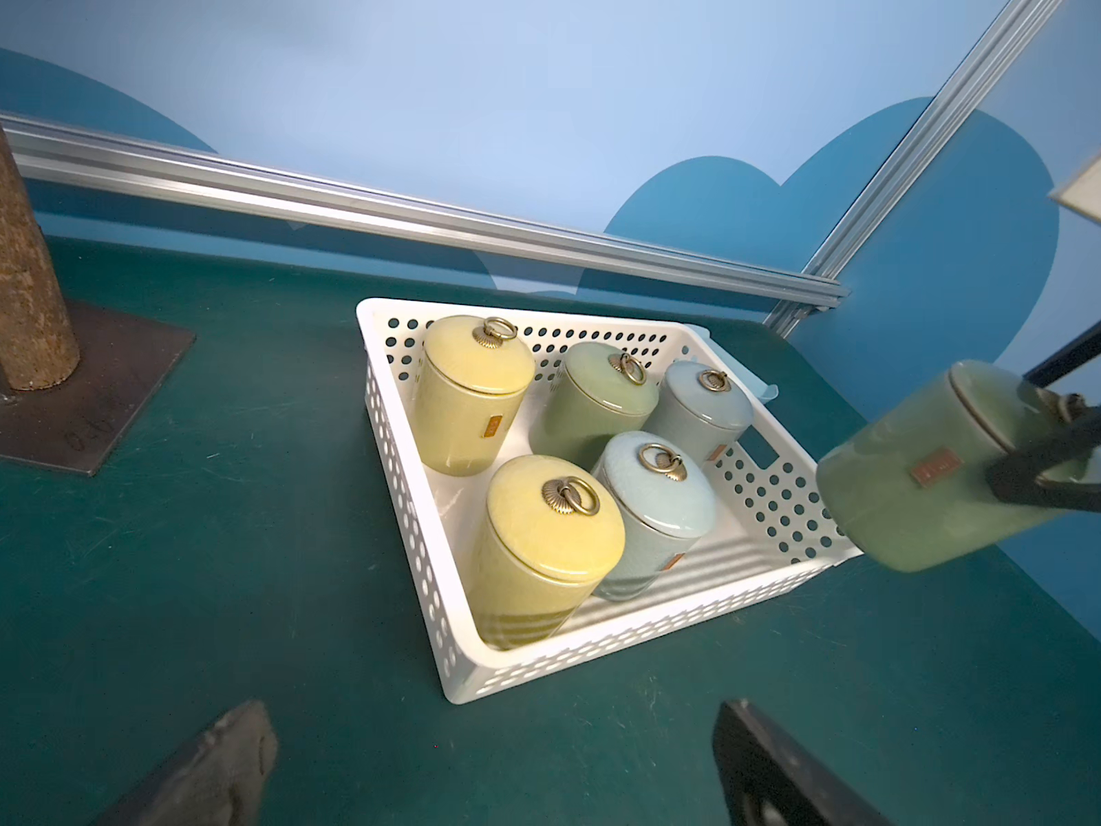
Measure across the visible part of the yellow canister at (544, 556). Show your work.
True size ≈ 6.6 cm
Edges: (477, 538), (605, 574)
Size in pixels = √((605 − 477)² + (574 − 538)²) = 133 px
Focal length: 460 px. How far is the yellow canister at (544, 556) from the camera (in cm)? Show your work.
Depth = focal length × true size / size in pixels = 460 × 6.6 / 133 = 22.8 cm
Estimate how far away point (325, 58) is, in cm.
38.7
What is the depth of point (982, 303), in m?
0.591
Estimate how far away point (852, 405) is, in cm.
71.9
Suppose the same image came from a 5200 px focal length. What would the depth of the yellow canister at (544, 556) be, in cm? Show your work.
Depth = focal length × true size / size in pixels = 5200 × 6.6 / 133 = 258.0 cm
